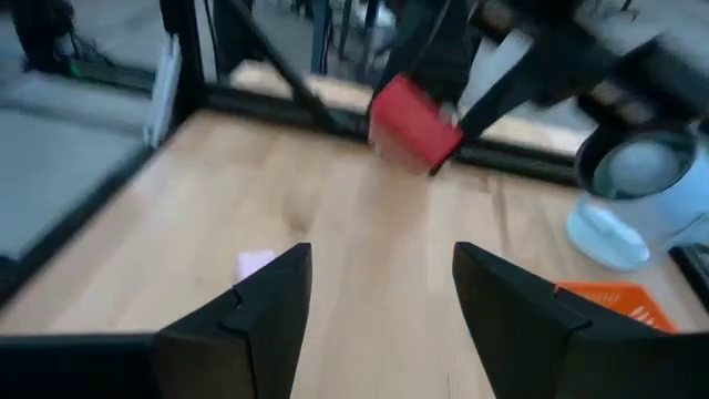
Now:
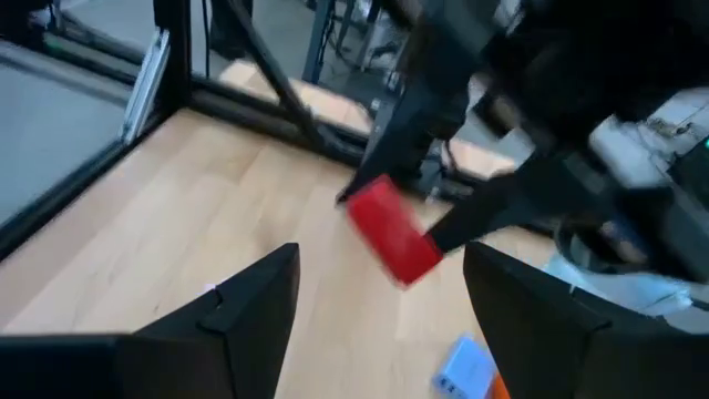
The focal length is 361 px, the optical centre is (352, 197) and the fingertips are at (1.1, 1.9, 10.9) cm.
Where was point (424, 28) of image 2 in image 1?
out of view
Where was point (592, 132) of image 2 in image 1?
[576, 11]
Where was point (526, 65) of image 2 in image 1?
out of view
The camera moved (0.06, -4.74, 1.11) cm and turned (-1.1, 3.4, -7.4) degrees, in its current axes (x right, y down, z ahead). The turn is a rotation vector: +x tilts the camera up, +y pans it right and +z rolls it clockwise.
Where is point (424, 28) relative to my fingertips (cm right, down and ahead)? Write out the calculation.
In image 1: out of view, so can't triangulate
Estimated depth: about 13.2 cm
Right of the camera = (x - centre x) * depth / focal length = (424 - 352) * 13.2 / 361 = 2.6 cm
Down from the camera = (y - centre y) * depth / focal length = (28 - 197) * 13.2 / 361 = -6.2 cm
Offset = (right, down, depth) - fingertips = (2.6, -6.2, 13.2) - (1.1, 1.9, 10.9) = (1.5, -8.1, 2.3) cm
Between the fingers? no
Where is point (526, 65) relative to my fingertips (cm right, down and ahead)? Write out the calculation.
In image 1: out of view, so can't triangulate
Estimated depth: about 13.9 cm
Right of the camera = (x - centre x) * depth / focal length = (526 - 352) * 13.9 / 361 = 6.7 cm
Down from the camera = (y - centre y) * depth / focal length = (65 - 197) * 13.9 / 361 = -5.1 cm
Offset = (right, down, depth) - fingertips = (6.7, -5.1, 13.9) - (1.1, 1.9, 10.9) = (5.6, -7.0, 3.0) cm
Between the fingers? no
